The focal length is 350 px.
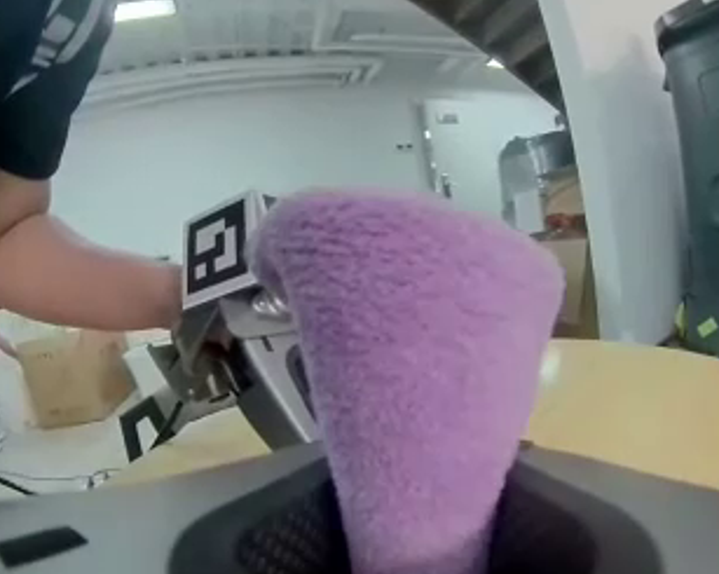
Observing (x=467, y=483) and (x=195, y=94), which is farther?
(x=195, y=94)

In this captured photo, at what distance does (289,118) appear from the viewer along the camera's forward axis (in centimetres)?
319.2

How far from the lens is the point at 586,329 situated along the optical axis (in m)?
0.886

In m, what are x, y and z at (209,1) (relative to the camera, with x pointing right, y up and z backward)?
(-1.178, 2.030, -2.075)

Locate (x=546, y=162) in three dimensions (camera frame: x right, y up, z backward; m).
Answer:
(1.080, 0.724, -1.794)

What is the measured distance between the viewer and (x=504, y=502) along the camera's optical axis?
0.075m

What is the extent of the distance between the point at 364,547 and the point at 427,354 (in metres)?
0.053

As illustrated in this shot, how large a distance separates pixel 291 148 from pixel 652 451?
347.4 centimetres

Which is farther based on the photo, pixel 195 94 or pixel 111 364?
pixel 195 94

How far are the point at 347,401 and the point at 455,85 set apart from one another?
4265 millimetres

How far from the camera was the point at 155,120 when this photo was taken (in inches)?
115.61

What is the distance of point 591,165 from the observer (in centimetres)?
76.7

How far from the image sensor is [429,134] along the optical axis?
3.492 meters

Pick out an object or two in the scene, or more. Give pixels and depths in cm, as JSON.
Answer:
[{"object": "cloth", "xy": [406, 373], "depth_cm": 6.5}]

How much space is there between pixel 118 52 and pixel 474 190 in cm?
371.1

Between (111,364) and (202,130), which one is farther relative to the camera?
(202,130)

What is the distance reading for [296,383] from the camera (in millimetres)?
227

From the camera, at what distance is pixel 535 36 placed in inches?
74.02
